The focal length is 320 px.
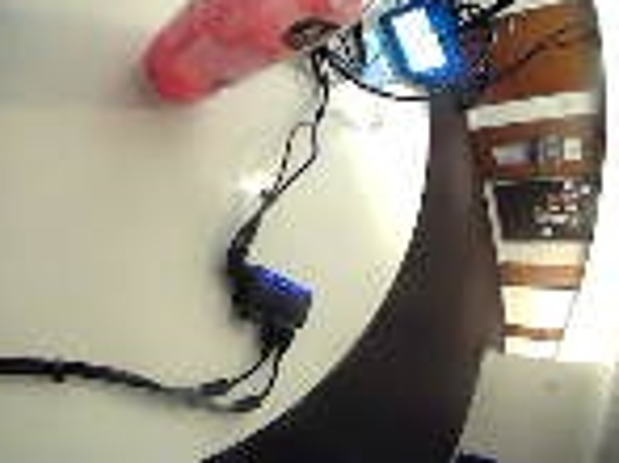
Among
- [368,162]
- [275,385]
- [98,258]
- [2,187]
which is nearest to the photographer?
[2,187]

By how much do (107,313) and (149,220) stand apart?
0.232ft

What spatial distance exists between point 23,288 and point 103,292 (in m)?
0.05

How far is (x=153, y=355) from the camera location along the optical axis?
20.5 centimetres

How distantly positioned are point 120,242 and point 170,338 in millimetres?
83

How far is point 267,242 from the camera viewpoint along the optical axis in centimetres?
29.5

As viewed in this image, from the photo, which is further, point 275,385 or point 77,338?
point 275,385

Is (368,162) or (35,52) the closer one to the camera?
(35,52)

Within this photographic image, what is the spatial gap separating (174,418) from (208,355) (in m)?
0.06

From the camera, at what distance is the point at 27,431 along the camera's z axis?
0.431 feet

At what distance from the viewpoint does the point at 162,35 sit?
0.562ft

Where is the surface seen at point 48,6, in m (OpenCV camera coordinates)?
(-0.169, -0.155, 0.134)

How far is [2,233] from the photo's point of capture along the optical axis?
0.13 meters

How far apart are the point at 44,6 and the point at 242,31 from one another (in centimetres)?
15.1

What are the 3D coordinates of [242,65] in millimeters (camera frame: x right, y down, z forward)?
(-35, -95, 164)

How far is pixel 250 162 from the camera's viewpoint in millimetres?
277

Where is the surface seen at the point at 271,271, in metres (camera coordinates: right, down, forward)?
(-0.033, 0.036, 0.280)

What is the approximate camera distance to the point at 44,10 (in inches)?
5.21

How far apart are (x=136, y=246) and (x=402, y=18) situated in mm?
562

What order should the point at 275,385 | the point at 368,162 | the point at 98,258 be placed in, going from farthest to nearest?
the point at 368,162 → the point at 275,385 → the point at 98,258

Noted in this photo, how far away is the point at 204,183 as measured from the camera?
239 mm

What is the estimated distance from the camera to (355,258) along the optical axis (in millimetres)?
414

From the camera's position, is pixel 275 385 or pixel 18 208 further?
pixel 275 385
